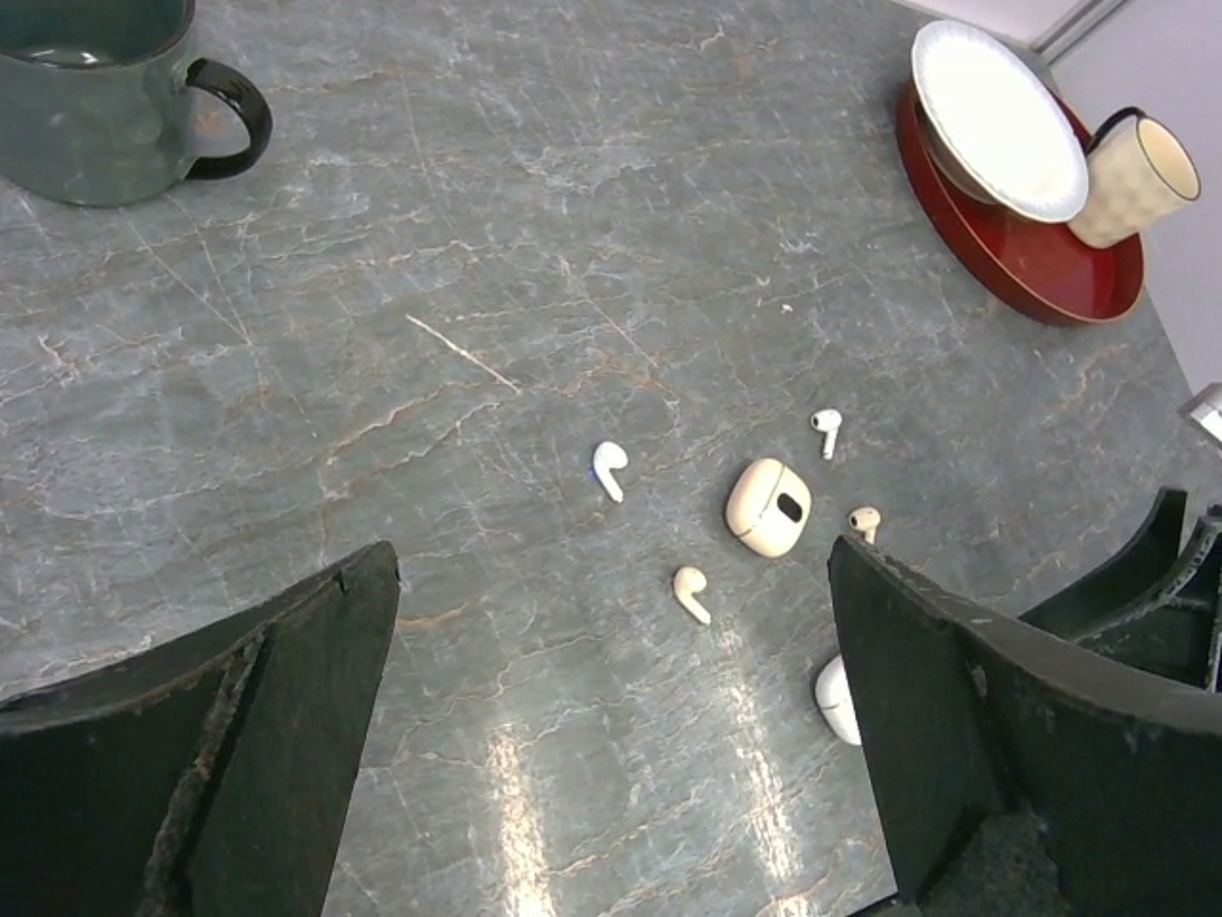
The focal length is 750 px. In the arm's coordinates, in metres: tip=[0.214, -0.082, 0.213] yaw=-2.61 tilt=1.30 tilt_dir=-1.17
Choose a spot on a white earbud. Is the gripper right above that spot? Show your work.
White earbud: at (690, 581)
Where the gripper would land: (415, 671)
Error right in the image: about 0.133 m
Error up in the image: about 0.051 m
Image right, in the arm's axes = (cos(yaw), sin(yaw)) = (cos(-2.61), sin(-2.61)) = (-0.862, -0.507)
Image up, in the arm's axes = (-sin(yaw), cos(yaw)) = (0.507, -0.862)
Move = error right * image right + error up * image up = 0.133 * (-0.862, -0.507) + 0.051 * (0.507, -0.862) = (-0.089, -0.111) m
New position = tip + move = (0.214, -0.082) + (-0.089, -0.111) = (0.125, -0.193) m
Distance to move = sqrt((-0.089)^2 + (-0.111)^2) = 0.142 m
Lined up (within 0.02 m)? 0.142 >= 0.02, so no
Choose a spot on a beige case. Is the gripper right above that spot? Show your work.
Beige case: at (770, 501)
Where the gripper would land: (415, 671)
Error right in the image: about 0.179 m
Error up in the image: about 0.097 m
Image right, in the arm's axes = (cos(yaw), sin(yaw)) = (cos(-2.61), sin(-2.61)) = (-0.862, -0.507)
Image up, in the arm's axes = (-sin(yaw), cos(yaw)) = (0.507, -0.862)
Move = error right * image right + error up * image up = 0.179 * (-0.862, -0.507) + 0.097 * (0.507, -0.862) = (-0.105, -0.174) m
New position = tip + move = (0.214, -0.082) + (-0.105, -0.174) = (0.109, -0.256) m
Distance to move = sqrt((-0.105)^2 + (-0.174)^2) = 0.203 m
Lined up (within 0.02 m)? 0.203 >= 0.02, so no
